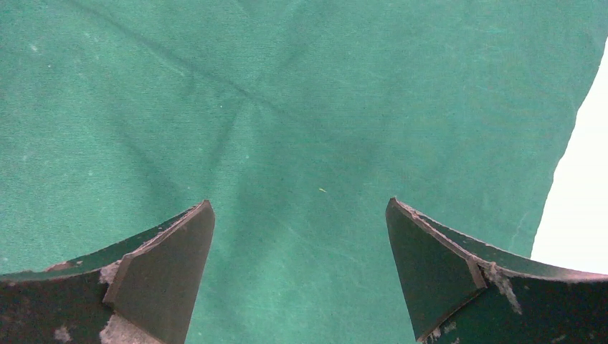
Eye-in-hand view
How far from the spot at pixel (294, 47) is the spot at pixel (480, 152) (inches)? 7.2
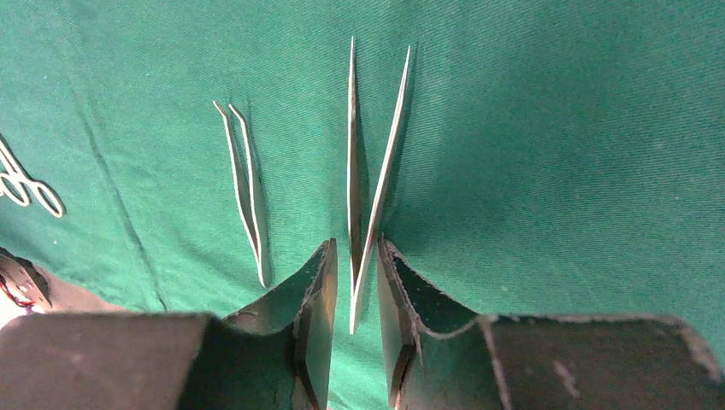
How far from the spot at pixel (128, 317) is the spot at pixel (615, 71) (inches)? 4.2
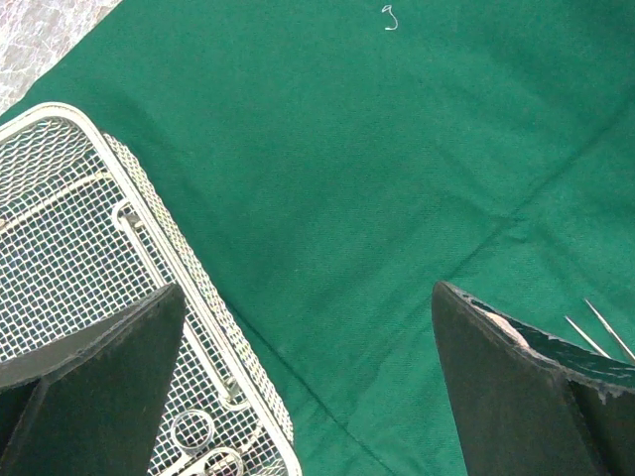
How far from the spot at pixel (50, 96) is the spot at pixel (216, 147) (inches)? 4.9
